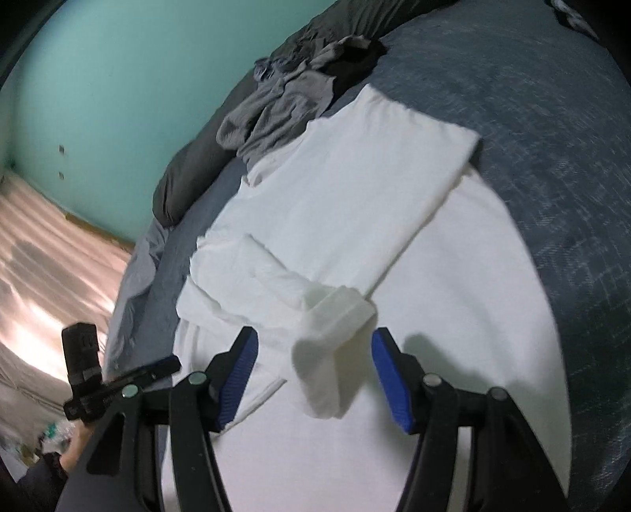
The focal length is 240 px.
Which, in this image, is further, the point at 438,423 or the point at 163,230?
the point at 163,230

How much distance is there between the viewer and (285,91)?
47.5cm

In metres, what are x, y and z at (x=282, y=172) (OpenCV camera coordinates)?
(-0.050, -0.152, 0.355)

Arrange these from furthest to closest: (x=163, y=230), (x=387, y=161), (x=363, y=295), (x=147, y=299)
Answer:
(x=163, y=230) > (x=147, y=299) > (x=387, y=161) > (x=363, y=295)

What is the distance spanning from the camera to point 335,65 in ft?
1.29

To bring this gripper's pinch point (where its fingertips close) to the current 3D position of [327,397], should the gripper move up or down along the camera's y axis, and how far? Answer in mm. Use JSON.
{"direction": "down", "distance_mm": 42}

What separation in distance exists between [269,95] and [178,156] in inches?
27.89

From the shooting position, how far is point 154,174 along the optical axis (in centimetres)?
114.9

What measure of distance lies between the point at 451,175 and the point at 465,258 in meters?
0.06

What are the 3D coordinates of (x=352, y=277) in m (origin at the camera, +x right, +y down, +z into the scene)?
(0.027, 0.005, 0.172)

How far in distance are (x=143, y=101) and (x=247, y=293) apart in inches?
50.67

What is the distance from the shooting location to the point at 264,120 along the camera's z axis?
20.22 inches

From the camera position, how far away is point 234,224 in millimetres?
404

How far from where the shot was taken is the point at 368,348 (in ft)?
0.47

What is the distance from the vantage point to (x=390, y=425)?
109 millimetres

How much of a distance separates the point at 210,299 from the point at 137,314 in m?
0.94

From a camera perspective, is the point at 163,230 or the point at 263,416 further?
the point at 163,230

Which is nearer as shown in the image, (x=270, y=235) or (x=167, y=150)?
(x=270, y=235)

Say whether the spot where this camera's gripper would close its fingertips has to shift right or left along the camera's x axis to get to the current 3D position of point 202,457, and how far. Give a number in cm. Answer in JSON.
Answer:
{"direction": "left", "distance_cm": 2.9}

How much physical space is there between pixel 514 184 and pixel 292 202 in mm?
237

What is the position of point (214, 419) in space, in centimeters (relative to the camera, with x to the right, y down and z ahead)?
(-3.2, 4.7, 6.2)

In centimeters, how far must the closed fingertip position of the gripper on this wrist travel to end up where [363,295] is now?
4.8

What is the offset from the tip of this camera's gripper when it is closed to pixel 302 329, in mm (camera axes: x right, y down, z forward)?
(-9, -1, 15)

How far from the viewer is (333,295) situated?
157 millimetres

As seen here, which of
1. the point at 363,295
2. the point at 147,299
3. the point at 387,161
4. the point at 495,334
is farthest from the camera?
the point at 147,299

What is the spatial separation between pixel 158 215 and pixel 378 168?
1.20m

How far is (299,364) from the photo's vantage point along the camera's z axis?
13.5cm
